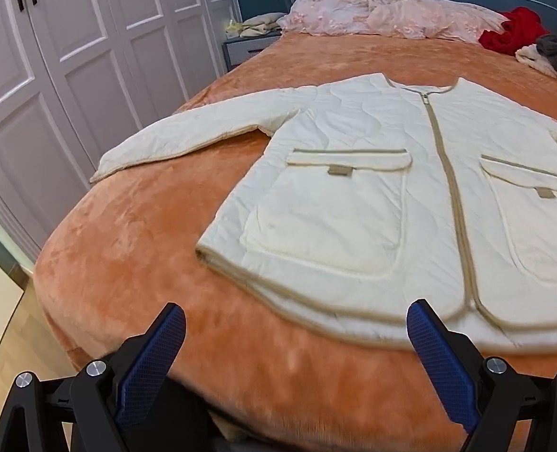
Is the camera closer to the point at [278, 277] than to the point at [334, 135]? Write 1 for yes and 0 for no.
1
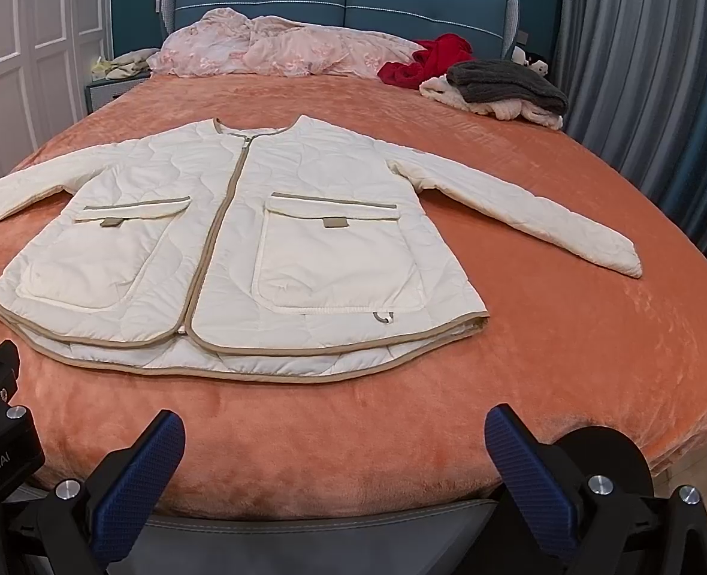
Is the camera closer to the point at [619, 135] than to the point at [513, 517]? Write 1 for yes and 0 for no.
0
